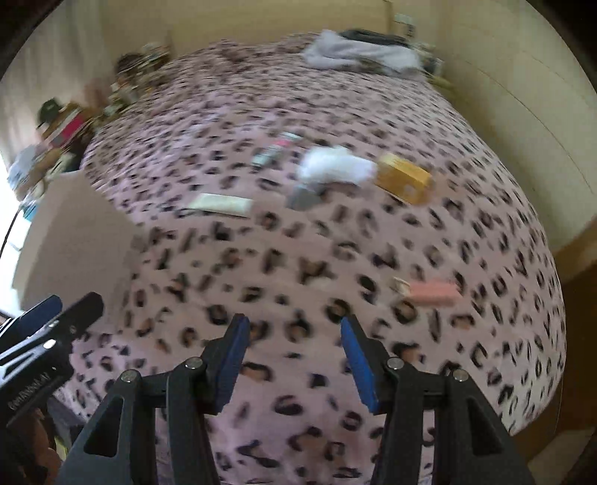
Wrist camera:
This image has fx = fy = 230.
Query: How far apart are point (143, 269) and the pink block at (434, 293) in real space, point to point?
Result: 45.2 cm
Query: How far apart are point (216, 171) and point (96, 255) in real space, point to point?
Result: 27.0 cm
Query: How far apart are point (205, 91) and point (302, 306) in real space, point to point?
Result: 88.2 cm
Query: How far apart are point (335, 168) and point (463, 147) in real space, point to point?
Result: 38.0 cm
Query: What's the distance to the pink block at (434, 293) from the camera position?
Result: 26.2 cm
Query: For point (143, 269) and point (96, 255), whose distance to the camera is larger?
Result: point (143, 269)
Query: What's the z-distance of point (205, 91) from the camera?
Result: 67.2 cm
